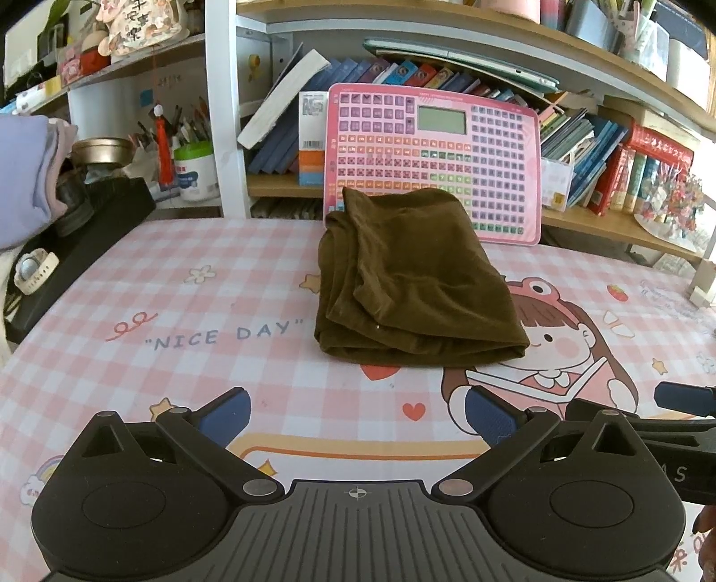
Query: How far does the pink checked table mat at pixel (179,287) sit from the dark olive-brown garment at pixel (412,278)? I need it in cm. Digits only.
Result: 25.1
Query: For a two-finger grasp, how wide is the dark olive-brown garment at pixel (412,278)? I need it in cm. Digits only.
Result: 15.6
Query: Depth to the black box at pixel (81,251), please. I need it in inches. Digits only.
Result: 13.7
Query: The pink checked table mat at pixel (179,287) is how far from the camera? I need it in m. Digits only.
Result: 0.337
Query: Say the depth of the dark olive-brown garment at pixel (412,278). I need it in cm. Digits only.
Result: 28.4
